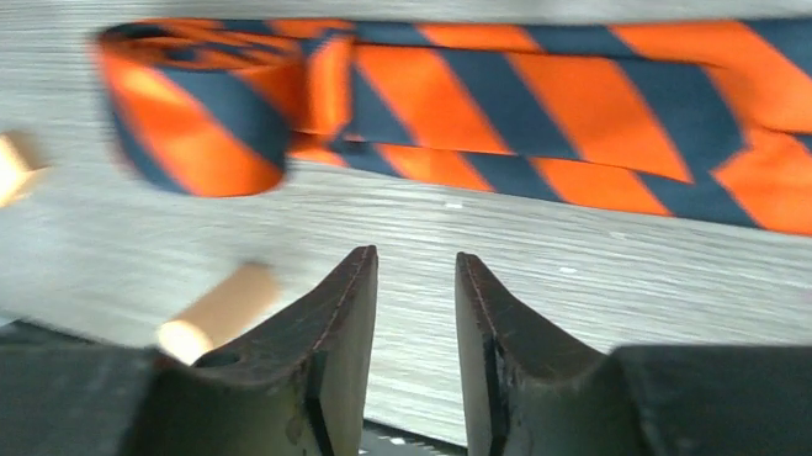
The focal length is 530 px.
Query: Is the wooden cube at [4, 168]'s pixel x-coordinate greater than half the image width?
Result: No
Query: Going by the picture, should the wooden cube at [4, 168] be shifted right or left to make it more off-centre?
Result: Left
